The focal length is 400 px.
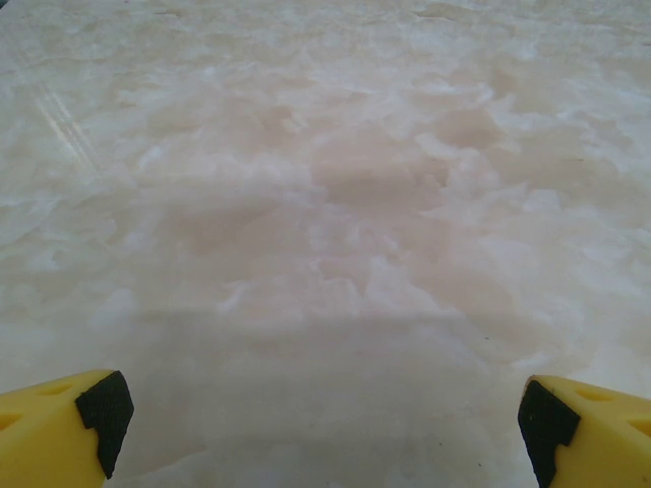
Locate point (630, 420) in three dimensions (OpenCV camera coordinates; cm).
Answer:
(5.5, 3.0, 6.9)

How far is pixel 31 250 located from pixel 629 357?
258 mm

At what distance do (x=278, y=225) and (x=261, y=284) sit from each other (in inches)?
1.29

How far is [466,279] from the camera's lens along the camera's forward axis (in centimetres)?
17.0

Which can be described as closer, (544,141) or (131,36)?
(544,141)

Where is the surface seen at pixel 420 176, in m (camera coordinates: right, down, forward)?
(0.053, -0.037, 0.207)

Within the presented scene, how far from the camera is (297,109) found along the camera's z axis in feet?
0.798

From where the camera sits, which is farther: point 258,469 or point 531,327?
point 531,327

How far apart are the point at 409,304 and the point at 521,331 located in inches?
1.73

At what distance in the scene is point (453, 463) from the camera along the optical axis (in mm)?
130

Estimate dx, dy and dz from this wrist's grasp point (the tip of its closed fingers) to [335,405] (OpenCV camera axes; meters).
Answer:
(0.005, 0.022, 0.048)

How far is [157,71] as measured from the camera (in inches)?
10.76

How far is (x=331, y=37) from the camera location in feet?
0.962

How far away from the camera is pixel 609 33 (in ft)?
0.935

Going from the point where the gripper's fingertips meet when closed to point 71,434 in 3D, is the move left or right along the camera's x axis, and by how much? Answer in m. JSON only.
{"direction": "left", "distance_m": 0.048}

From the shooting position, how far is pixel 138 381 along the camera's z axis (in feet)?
0.487

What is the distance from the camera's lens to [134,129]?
23.7 cm

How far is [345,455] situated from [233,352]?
0.055m

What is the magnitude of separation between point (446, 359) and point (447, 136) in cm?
13.0

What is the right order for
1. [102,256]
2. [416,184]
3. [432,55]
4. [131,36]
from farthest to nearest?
[131,36] → [432,55] → [416,184] → [102,256]

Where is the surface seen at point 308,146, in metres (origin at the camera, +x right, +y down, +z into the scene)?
(-0.006, -0.056, 0.223)

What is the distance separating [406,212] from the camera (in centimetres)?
19.2

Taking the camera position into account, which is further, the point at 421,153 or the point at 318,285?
the point at 421,153

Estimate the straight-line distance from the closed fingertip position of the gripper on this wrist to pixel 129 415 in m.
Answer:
0.047

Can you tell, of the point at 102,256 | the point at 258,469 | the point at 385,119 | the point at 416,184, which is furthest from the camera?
the point at 385,119

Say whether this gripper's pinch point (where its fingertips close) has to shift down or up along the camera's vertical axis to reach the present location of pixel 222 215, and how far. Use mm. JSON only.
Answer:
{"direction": "up", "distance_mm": 50}

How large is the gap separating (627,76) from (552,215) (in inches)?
5.62
